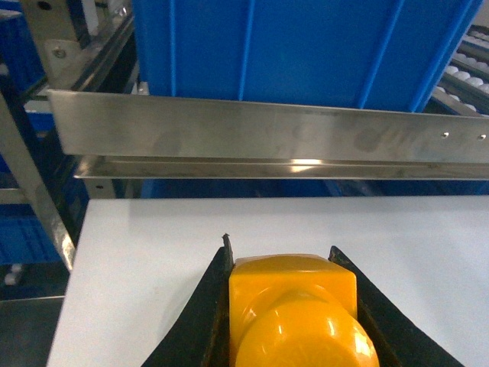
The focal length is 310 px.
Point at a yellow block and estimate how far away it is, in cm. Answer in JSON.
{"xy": [293, 302], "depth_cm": 6.7}
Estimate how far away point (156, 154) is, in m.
0.329
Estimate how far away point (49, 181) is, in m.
0.504
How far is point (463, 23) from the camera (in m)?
0.301
